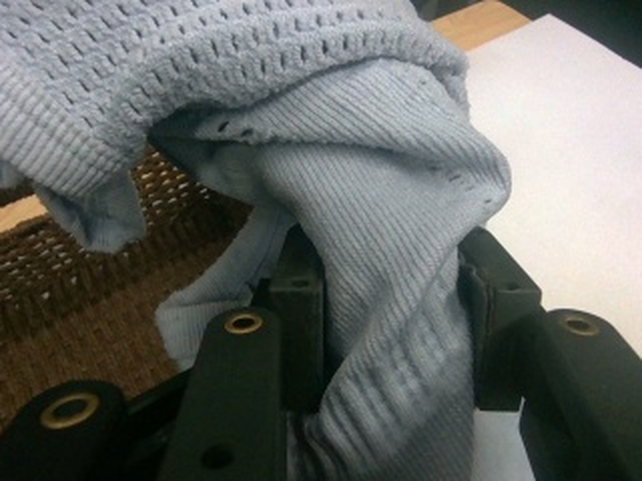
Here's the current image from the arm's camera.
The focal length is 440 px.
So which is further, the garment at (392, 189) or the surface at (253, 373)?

The garment at (392, 189).

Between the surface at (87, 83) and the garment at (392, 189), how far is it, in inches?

2.3 in.

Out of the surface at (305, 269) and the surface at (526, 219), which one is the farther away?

The surface at (526, 219).

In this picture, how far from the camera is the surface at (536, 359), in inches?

2.7 in.

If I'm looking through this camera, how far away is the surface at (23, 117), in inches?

3.0 in.

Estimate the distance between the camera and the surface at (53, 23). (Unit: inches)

3.0 in.

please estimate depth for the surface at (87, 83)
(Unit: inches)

3.1 in.

